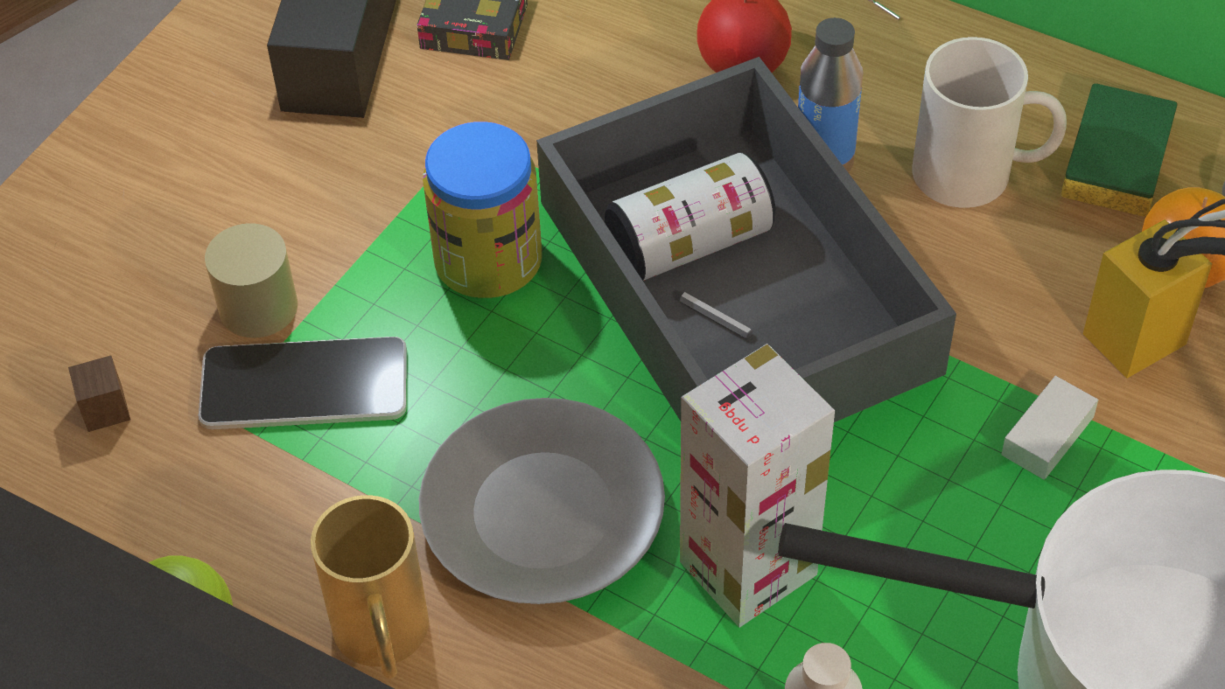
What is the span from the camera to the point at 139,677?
927mm

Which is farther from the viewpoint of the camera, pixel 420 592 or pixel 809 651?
pixel 420 592

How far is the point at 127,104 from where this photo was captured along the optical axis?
5.902 feet

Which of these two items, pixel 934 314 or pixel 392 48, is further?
pixel 392 48

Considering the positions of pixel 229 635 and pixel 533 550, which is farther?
pixel 533 550

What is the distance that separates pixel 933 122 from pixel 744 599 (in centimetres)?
43.7

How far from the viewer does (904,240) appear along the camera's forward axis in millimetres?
1688

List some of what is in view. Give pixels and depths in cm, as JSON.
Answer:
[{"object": "mug", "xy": [375, 602], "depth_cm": 138.0}, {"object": "block", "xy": [1049, 427], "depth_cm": 154.5}]

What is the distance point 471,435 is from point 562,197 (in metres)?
0.22

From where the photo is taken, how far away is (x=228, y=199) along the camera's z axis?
1.73 metres

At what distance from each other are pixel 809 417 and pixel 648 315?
0.821ft

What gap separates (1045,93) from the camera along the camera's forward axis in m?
1.65

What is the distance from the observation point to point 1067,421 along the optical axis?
1548 millimetres

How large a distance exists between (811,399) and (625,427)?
0.801 ft

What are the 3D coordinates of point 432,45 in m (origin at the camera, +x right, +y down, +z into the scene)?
(-0.156, -0.260, 1.825)

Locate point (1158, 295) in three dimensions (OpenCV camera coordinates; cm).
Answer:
(39.6, -3.6, 152.5)

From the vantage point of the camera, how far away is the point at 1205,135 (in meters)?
1.75

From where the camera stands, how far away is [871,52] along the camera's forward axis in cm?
181.9
